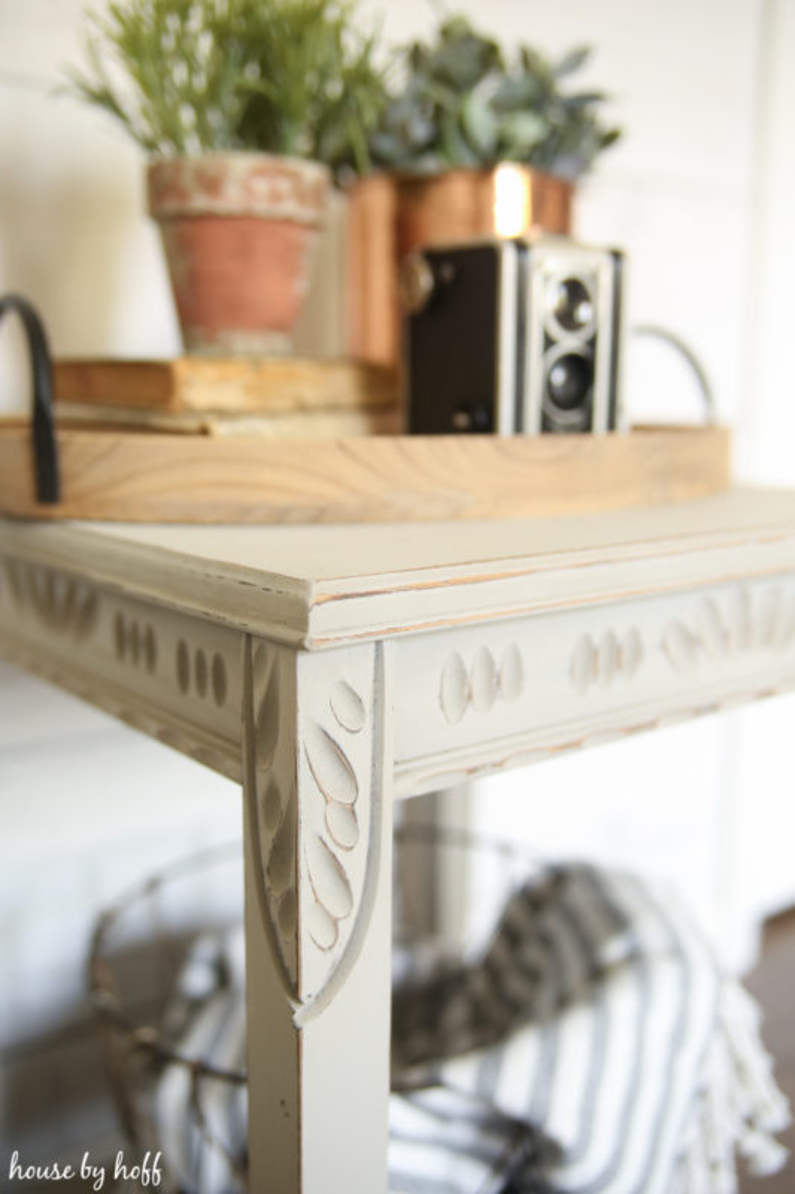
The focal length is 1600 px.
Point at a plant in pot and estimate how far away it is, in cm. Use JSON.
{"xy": [466, 160], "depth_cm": 104.9}
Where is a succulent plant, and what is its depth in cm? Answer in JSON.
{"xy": [486, 109], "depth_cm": 103.4}
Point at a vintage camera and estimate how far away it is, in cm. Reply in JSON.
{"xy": [513, 336], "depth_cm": 92.8}
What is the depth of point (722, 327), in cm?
156.6
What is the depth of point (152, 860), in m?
1.256
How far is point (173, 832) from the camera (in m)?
1.263
